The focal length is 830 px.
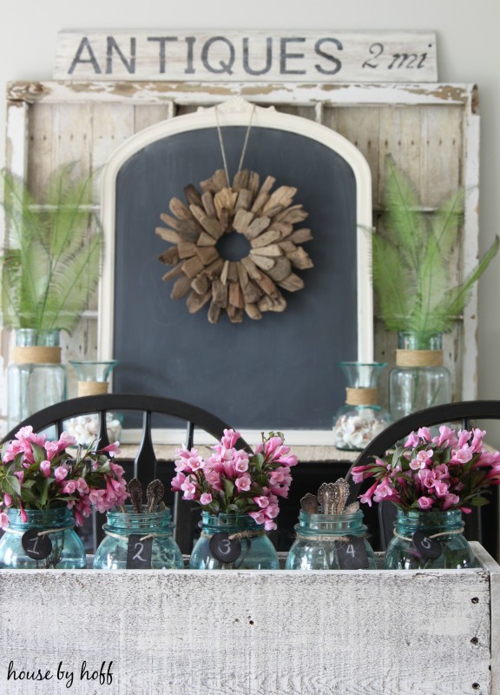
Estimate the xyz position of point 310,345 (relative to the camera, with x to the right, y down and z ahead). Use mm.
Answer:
(194, -7, 2678)

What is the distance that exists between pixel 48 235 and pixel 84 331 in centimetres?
33

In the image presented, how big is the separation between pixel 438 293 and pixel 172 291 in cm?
84

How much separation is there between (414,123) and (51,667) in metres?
2.28

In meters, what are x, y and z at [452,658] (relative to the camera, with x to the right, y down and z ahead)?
(0.20, 0.31, 0.83)

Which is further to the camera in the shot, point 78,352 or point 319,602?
point 78,352

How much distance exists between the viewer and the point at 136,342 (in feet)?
8.81

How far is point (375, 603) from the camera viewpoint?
2.72ft

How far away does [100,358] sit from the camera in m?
2.66

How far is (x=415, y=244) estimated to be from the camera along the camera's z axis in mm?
2629

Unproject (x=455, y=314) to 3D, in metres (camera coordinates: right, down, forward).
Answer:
(0.64, -0.10, 2.61)

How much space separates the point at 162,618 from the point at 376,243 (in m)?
1.92

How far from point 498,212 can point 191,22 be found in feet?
3.91

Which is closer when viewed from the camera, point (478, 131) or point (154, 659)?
point (154, 659)

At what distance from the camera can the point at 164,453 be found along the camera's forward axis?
8.03ft

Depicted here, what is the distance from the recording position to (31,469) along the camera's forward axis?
3.06 feet

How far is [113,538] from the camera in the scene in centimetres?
93

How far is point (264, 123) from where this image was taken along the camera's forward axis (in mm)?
2680

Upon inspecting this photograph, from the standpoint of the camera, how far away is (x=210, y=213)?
265cm

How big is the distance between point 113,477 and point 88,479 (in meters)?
0.03

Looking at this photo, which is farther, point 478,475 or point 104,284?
point 104,284
